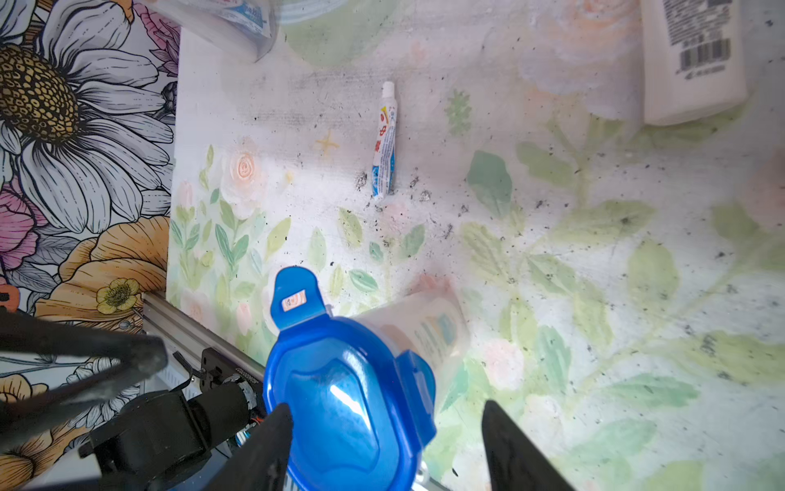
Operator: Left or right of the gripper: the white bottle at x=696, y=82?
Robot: Right
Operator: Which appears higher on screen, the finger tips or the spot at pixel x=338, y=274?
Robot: The spot at pixel x=338, y=274
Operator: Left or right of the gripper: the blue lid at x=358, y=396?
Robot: Left
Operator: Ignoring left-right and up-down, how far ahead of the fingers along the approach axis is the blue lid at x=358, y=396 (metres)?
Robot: 0.022 m
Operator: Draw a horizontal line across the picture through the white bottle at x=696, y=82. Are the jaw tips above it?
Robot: No
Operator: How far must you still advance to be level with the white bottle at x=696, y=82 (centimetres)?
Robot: 11.3 cm
